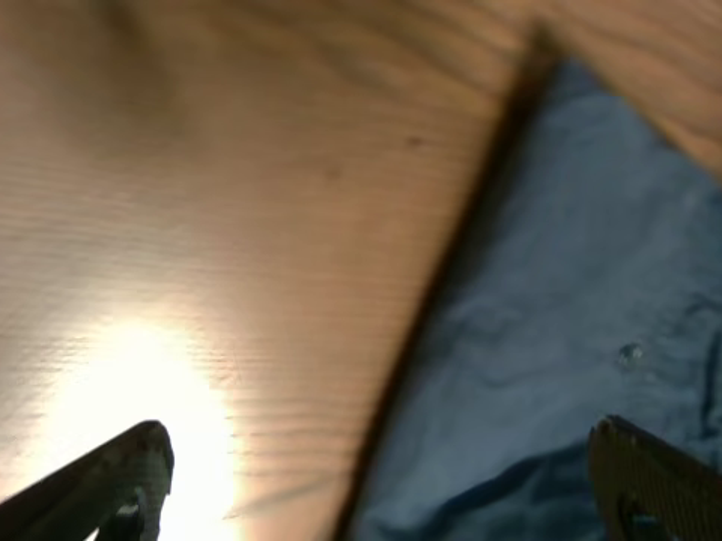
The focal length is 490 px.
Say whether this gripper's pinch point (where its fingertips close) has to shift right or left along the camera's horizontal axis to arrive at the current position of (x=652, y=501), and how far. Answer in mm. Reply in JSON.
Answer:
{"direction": "right", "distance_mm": 42}

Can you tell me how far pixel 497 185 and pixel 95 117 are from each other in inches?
6.53

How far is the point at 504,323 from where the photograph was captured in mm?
235

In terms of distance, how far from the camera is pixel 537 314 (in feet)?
0.80

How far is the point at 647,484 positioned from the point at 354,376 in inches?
6.52

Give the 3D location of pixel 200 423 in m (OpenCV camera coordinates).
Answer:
(-0.067, 0.064, 0.208)

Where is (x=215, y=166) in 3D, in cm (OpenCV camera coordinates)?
(-5.4, -3.9, 18.4)

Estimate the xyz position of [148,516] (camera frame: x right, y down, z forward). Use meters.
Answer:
(-0.038, 0.044, 0.087)

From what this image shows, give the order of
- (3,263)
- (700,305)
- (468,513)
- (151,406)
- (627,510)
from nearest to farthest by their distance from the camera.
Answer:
(627,510) < (3,263) < (151,406) < (468,513) < (700,305)

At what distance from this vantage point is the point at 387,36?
194 millimetres

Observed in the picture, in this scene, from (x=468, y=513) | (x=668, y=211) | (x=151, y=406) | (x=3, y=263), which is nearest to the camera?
(x=3, y=263)

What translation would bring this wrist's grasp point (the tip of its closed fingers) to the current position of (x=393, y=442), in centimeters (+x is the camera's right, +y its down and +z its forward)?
(1.2, 4.6, 13.0)

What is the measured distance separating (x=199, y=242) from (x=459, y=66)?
0.13 meters

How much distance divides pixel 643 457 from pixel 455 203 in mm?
164

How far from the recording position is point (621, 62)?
9.54 inches

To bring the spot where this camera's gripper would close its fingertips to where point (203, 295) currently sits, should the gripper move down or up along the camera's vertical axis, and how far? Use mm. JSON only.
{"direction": "up", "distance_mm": 24}

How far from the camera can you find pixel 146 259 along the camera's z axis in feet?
0.60

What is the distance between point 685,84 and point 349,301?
225 millimetres

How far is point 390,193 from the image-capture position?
0.700 ft

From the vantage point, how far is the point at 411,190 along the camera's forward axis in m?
0.22

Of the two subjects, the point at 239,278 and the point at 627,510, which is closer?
the point at 627,510

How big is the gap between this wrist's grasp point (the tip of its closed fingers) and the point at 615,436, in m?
0.04

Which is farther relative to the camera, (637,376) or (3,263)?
(637,376)

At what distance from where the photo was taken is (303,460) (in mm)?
233

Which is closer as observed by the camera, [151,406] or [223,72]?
[223,72]

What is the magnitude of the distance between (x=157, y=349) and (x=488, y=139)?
6.66 inches

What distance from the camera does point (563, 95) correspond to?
0.729 feet
